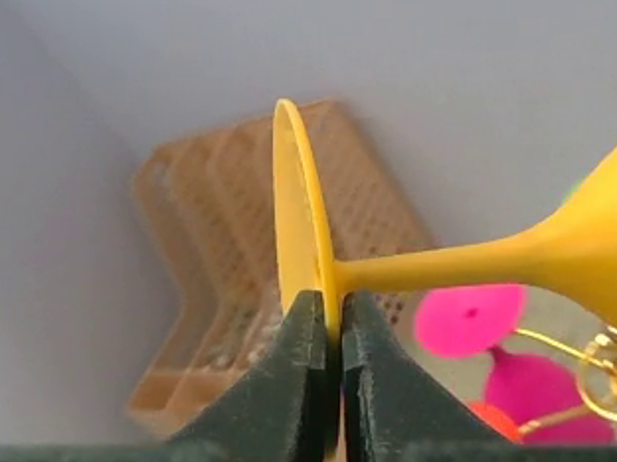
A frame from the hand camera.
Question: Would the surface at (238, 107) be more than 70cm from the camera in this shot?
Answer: yes

